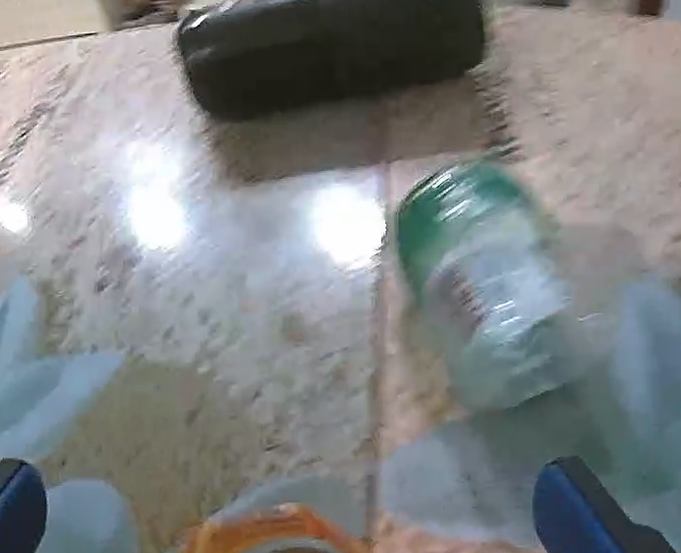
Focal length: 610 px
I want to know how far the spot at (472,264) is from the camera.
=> The spot at (472,264) appears at a camera distance of 20.1 cm.
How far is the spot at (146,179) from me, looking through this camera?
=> The estimated depth of the spot at (146,179) from the camera is 32.8 cm.
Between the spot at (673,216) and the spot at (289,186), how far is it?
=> The distance of the spot at (289,186) from the spot at (673,216) is about 20.6 cm.
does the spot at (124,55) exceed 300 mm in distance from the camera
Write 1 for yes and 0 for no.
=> 1
